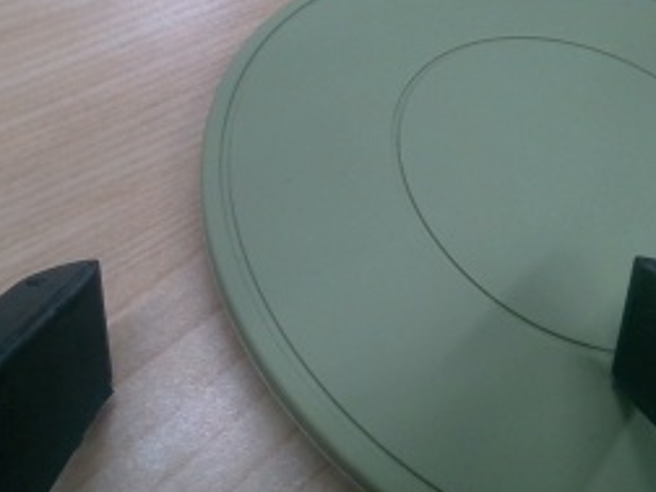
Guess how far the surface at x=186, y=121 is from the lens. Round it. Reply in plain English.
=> Looks like 5 inches.
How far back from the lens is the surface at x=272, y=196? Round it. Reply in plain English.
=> 4 inches or so.
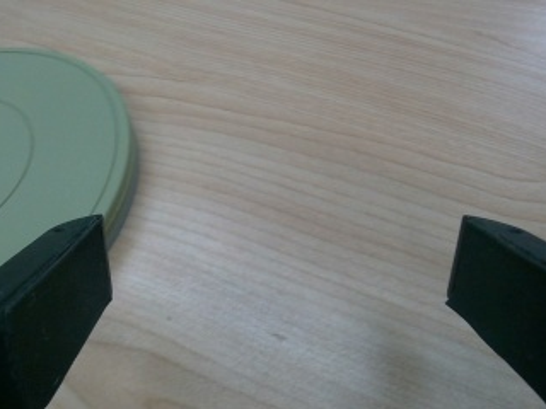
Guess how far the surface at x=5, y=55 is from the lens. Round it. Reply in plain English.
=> Looks like 7 inches.
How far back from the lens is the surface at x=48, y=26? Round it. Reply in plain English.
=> 8 inches or so.
